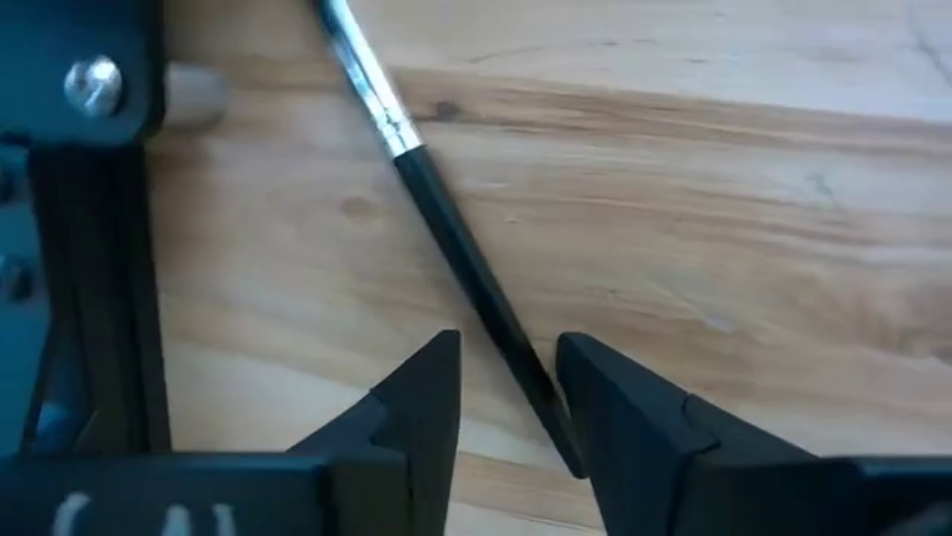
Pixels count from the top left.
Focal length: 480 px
L/R of the makeup brush at x=433, y=195 w.r.t. gripper:
left
gripper-frame up/down to the makeup brush at x=433, y=195:
3.7 cm up
